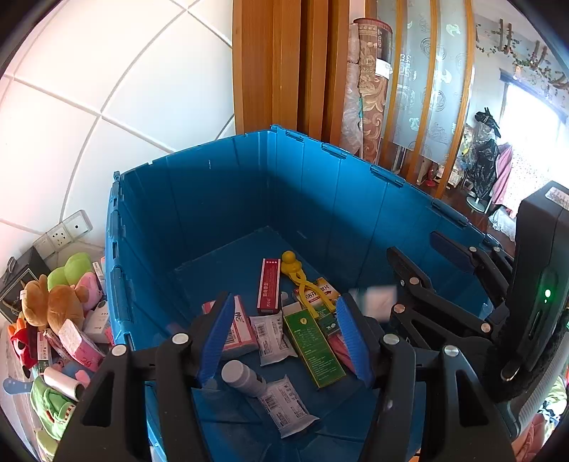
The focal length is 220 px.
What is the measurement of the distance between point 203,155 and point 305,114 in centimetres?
47.7

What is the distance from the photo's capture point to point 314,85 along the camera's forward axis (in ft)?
2.093

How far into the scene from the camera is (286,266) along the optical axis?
51.0cm

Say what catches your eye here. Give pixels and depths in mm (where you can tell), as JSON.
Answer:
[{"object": "blurred box", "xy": [373, 300]}, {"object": "green box", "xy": [315, 345], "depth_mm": 349}, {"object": "white bottle", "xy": [245, 379], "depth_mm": 287}, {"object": "wall socket", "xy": [64, 231]}, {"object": "yellow toy", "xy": [299, 277], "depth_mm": 499}, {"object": "blue plastic bin", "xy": [213, 153], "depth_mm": 443}]

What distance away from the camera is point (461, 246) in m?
0.136

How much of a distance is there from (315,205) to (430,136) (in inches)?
39.99

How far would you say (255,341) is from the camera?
0.363 m

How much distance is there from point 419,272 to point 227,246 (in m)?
0.524

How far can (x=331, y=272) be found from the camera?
0.492 m

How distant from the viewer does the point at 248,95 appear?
558 millimetres

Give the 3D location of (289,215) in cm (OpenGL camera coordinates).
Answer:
(1.6, 6.2, -55.1)

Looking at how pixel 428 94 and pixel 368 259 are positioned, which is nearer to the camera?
pixel 368 259

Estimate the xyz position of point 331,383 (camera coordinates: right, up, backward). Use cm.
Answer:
(8.0, -23.8, -30.1)

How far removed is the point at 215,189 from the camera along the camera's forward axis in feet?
1.615

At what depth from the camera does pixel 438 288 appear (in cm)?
27.7

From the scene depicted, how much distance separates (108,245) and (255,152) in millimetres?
408

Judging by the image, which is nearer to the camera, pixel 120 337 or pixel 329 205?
pixel 120 337

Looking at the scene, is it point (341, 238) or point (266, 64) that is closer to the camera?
point (341, 238)
